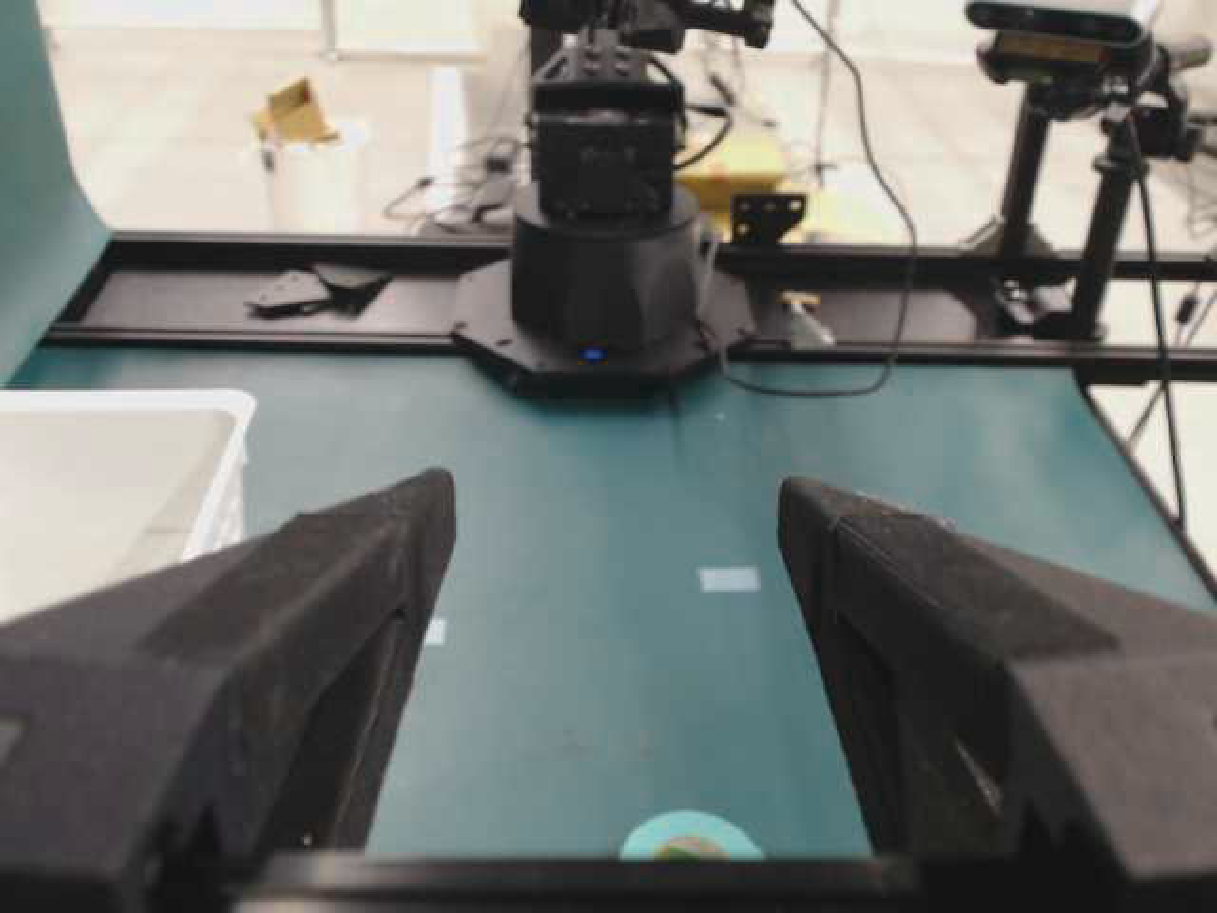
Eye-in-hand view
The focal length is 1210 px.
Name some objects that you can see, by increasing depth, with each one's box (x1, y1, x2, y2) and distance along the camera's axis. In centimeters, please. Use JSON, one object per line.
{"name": "teal roll of tape", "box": [622, 810, 764, 862], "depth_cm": 47.2}
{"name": "white plastic bin", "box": [0, 390, 255, 624], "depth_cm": 54.8}

